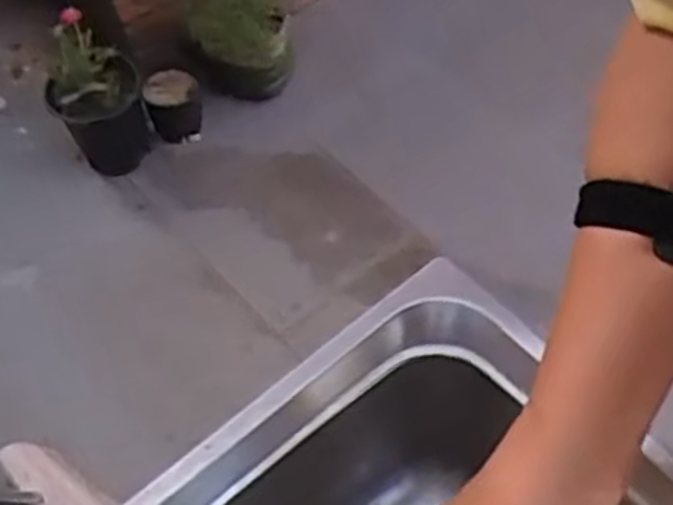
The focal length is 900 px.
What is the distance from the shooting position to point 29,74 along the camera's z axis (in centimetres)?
190.5

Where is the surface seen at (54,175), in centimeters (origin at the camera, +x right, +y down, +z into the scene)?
(-52.1, -14.3, 169.2)

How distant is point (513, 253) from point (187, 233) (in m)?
0.582

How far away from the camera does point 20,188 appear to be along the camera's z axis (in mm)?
1664

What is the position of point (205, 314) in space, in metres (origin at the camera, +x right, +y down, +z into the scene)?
(-0.214, 0.102, 1.492)

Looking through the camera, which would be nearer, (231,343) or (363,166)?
(231,343)

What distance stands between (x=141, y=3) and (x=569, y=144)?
89.7 cm

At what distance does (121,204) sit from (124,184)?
1.76 inches

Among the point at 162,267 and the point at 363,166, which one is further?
the point at 363,166

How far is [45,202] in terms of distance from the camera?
1638mm

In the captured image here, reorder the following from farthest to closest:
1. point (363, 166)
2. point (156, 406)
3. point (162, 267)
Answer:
point (363, 166), point (162, 267), point (156, 406)

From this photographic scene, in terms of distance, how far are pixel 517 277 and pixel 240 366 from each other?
1.638ft

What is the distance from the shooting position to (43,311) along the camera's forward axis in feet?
4.907

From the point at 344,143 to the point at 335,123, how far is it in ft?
0.171

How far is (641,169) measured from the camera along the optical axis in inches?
14.83

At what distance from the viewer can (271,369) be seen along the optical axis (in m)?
1.433

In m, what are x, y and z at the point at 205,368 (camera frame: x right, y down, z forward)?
(-0.207, 0.183, 1.437)

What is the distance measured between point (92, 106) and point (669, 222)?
1.341m

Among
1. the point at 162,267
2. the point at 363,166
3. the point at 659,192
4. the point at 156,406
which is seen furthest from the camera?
the point at 363,166

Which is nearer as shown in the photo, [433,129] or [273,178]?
[273,178]

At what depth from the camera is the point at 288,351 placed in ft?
4.764

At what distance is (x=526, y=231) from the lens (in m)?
1.657

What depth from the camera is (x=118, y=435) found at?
1381 mm
